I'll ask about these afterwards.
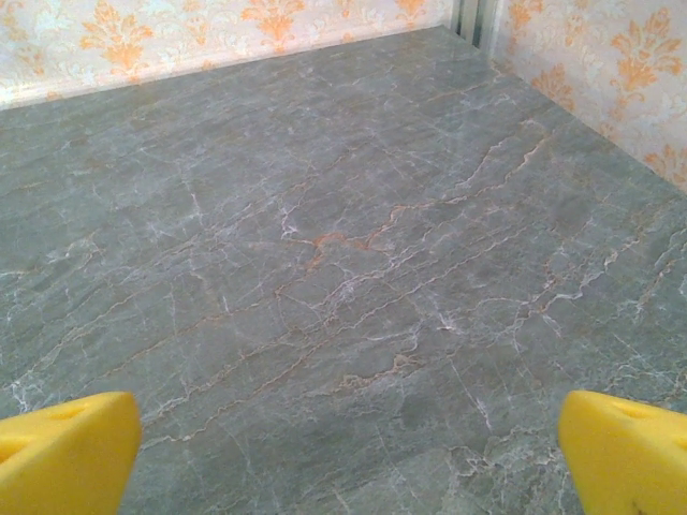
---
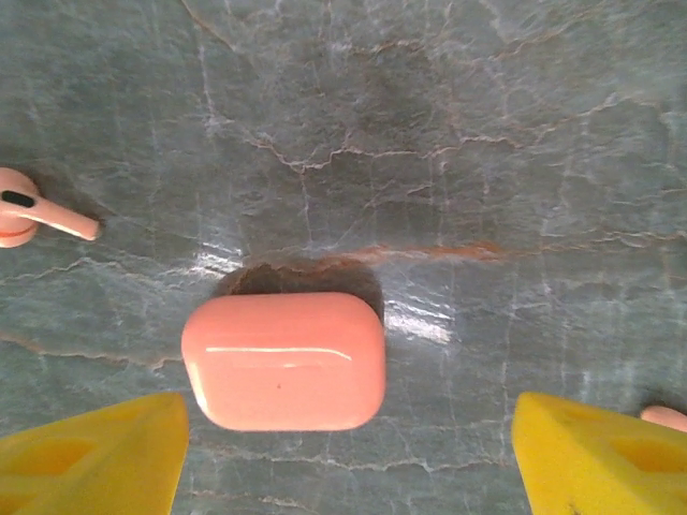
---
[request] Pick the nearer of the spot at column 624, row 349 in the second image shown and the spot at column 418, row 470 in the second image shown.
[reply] The spot at column 624, row 349 in the second image shown.
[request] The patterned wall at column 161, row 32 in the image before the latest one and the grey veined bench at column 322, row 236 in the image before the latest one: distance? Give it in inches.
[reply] Approx. 11.3 in.
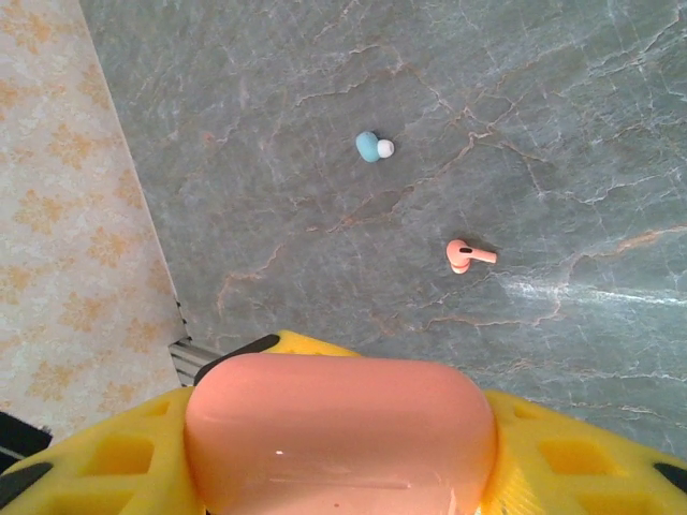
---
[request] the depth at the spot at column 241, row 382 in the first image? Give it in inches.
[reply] Approx. 6.9 in.
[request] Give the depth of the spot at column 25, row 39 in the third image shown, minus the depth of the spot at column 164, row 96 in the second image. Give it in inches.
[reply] 15.6 in.
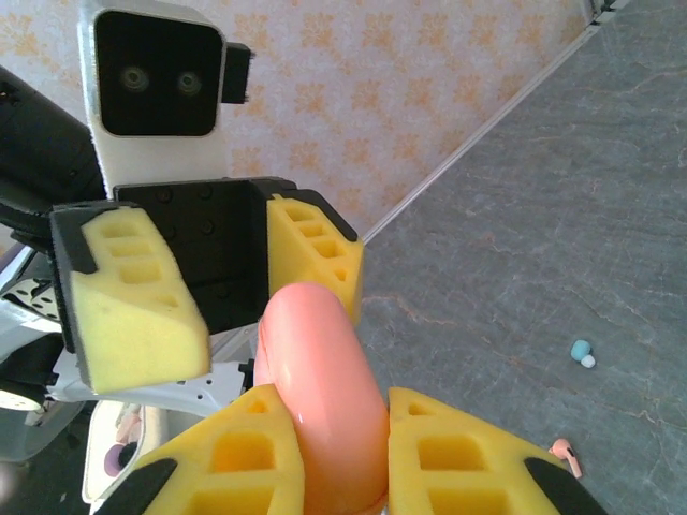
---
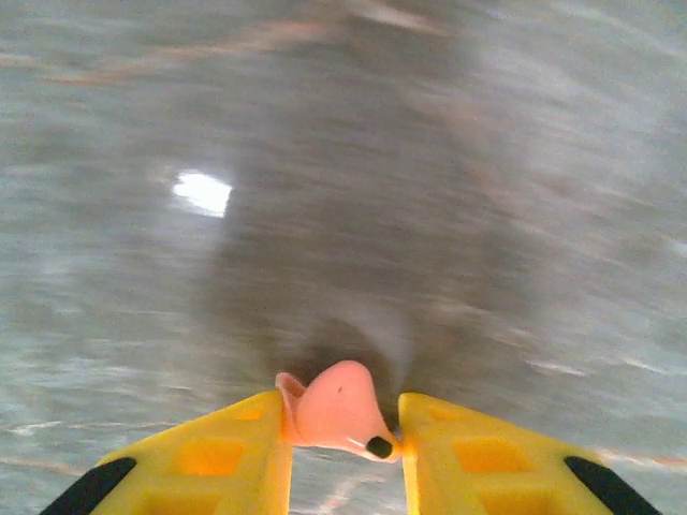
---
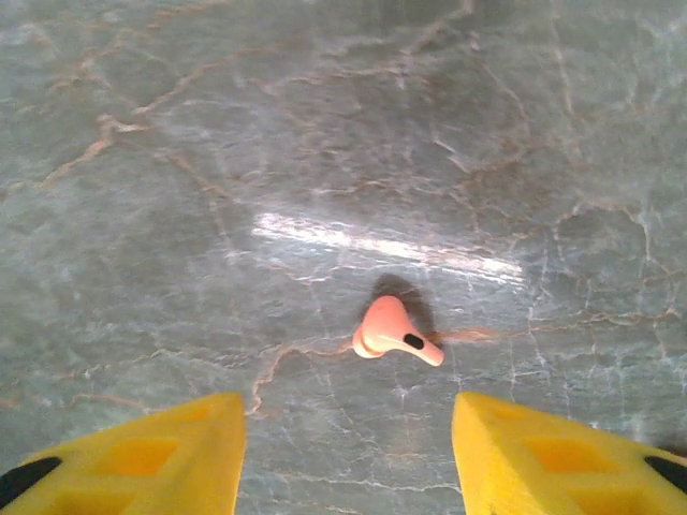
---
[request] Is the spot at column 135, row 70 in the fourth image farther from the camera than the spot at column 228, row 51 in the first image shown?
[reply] No.
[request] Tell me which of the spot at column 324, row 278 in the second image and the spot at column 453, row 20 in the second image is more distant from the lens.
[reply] The spot at column 324, row 278 in the second image.
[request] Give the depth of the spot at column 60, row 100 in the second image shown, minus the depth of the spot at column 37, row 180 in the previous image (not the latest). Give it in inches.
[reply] 1.9 in.
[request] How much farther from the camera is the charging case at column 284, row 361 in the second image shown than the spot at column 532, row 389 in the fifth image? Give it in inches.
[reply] 1.1 in.
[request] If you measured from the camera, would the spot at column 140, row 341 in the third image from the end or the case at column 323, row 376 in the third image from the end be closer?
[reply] The case at column 323, row 376 in the third image from the end.
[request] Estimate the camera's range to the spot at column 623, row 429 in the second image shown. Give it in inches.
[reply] Approx. 2.8 in.
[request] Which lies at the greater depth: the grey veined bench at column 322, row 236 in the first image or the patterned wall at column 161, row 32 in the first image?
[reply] The patterned wall.
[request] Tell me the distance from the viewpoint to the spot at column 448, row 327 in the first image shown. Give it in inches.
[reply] Approx. 7.4 in.
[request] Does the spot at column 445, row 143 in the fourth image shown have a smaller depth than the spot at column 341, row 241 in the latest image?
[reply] No.
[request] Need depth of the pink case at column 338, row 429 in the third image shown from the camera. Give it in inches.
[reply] Approx. 2.6 in.
